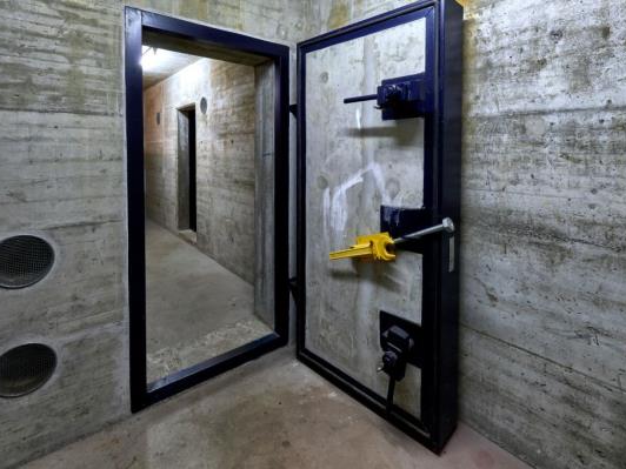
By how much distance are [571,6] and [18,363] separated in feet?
8.12

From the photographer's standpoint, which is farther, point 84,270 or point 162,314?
point 162,314

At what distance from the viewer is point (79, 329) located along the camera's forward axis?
172 centimetres

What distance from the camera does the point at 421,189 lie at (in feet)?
5.16

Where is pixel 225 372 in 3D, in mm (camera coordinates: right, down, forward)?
(-503, 793, 2241)

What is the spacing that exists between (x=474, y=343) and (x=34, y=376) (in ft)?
6.16

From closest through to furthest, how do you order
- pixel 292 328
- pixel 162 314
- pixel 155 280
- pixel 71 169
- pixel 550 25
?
pixel 550 25, pixel 71 169, pixel 292 328, pixel 162 314, pixel 155 280

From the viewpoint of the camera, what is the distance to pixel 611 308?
1.29 metres

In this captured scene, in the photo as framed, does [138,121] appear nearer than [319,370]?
Yes

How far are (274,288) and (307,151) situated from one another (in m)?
0.92

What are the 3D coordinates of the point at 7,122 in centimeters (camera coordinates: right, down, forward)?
(-114, -42, 148)

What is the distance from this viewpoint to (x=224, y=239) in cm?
442

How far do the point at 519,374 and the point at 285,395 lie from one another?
1.14 metres

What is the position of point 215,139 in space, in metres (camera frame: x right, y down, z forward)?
(-1.12, -1.10, 4.49)

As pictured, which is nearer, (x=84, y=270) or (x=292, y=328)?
(x=84, y=270)

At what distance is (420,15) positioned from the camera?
59.3 inches

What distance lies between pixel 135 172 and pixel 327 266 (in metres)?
1.05

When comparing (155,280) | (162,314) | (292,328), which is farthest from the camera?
(155,280)

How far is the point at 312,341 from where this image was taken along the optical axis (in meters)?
2.26

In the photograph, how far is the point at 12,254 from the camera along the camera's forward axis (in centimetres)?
153

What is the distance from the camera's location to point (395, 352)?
1.66 m

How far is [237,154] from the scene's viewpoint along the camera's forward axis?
405cm

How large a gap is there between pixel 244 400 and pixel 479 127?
68.1 inches
